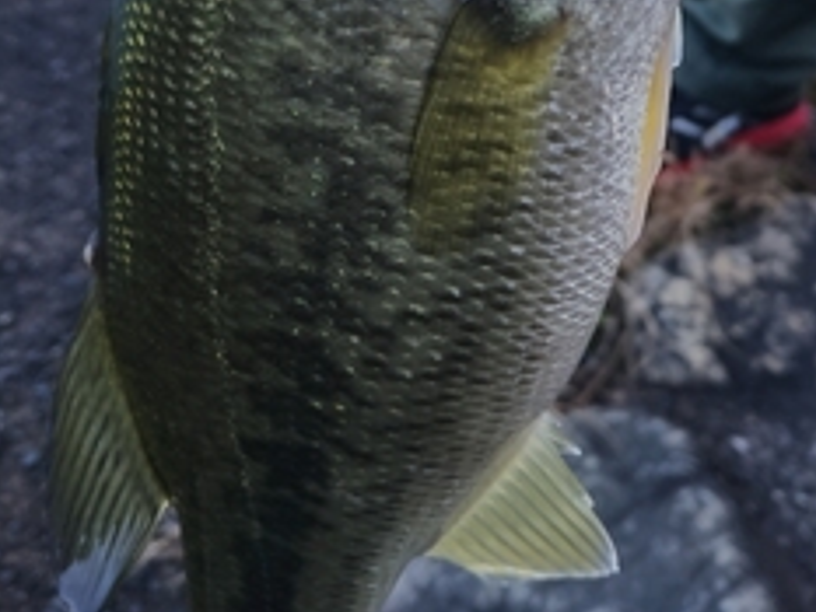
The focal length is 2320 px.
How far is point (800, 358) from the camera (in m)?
1.579
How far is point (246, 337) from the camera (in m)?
1.012
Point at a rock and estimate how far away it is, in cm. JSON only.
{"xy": [782, 302], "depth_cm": 161.8}
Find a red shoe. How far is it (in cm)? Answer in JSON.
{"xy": [730, 131], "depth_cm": 178.1}
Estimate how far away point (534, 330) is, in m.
1.014
